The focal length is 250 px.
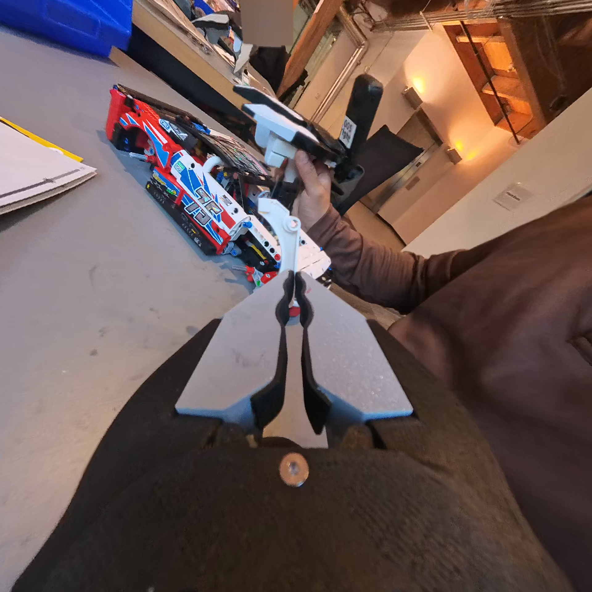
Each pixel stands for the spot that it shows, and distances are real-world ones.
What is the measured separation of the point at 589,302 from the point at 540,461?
139mm

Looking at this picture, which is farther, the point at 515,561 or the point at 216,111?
the point at 216,111

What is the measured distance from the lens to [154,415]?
6.3cm

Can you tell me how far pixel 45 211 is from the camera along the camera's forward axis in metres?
0.165

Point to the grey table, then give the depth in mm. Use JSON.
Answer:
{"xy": [80, 304], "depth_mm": 141}

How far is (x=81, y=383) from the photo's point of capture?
0.119 metres

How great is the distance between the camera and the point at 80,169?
200 millimetres

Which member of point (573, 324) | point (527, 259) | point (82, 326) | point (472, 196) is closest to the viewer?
point (82, 326)

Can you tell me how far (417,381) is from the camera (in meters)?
0.072

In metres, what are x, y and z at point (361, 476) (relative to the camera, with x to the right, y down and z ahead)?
(0.013, 0.035, 0.049)

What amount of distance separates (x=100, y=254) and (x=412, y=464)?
0.207 metres

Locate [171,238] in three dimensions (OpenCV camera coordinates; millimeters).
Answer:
(-113, -52, 225)

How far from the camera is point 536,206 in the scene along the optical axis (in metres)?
2.191

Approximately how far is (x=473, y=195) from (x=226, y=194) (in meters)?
3.313

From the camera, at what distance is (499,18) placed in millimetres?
3003

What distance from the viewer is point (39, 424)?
0.336 ft

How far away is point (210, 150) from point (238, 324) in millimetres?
267

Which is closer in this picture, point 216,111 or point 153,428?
point 153,428
